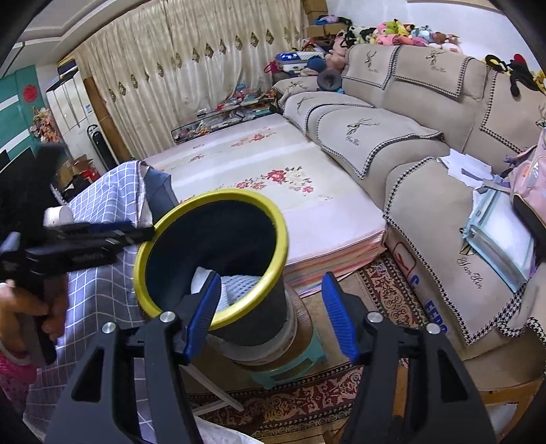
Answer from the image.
Need to know the nearer one: point column 129, row 94 or point column 324, row 139.
A: point column 324, row 139
B: point column 129, row 94
A
From point column 313, row 193, how far is point column 268, row 385?
A: 1.49 m
B: 0.52 m
C: 0.88 m
C
Need the closer of point column 303, row 81 and point column 443, row 203 to the camera.
A: point column 303, row 81
B: point column 443, row 203
B
What's the range from the camera to point column 313, row 193?
A: 0.55 m
B: 1.03 m
B
